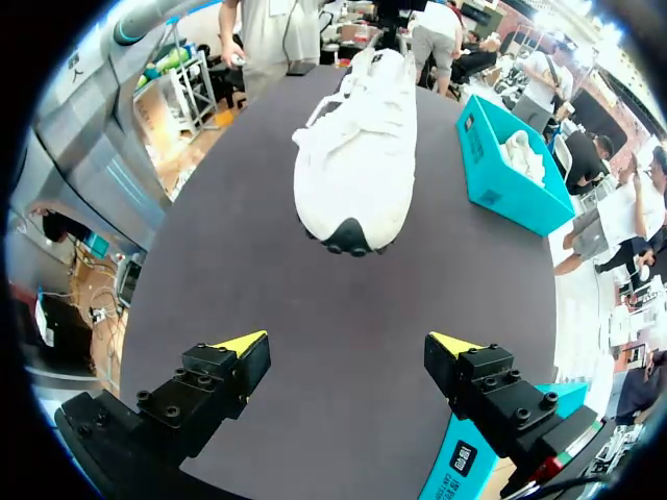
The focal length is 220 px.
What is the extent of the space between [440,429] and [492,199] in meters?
0.485

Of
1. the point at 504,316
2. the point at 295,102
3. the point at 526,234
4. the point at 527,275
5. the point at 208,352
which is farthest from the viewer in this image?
the point at 295,102

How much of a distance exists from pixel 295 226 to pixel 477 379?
1.157ft

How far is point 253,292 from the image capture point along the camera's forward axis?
0.322 meters

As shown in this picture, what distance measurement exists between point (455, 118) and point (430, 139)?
0.243m

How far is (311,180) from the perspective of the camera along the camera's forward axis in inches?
5.69

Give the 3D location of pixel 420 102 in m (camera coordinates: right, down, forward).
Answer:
(0.252, -0.540, 0.604)

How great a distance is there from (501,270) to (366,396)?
1.211 feet

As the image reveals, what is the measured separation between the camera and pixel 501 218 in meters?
0.444

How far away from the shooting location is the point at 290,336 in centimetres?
30.5

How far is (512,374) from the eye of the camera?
0.057 meters

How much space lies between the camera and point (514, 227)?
0.441m

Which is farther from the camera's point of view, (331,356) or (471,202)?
(471,202)

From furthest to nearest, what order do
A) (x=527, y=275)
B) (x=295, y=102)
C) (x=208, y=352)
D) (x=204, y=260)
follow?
(x=295, y=102) → (x=527, y=275) → (x=204, y=260) → (x=208, y=352)

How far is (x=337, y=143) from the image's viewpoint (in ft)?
0.458

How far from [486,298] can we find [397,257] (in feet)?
0.658

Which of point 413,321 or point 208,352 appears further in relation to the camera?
point 413,321

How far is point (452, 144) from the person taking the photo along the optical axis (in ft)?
1.722

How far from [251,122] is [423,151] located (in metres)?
0.462

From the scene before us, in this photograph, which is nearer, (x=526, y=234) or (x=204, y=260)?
(x=204, y=260)

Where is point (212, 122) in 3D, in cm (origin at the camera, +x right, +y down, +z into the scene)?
(-131.1, -128.5, 151.1)

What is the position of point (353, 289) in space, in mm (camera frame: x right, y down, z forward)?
(8, 52, 343)

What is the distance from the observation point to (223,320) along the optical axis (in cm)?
29.8
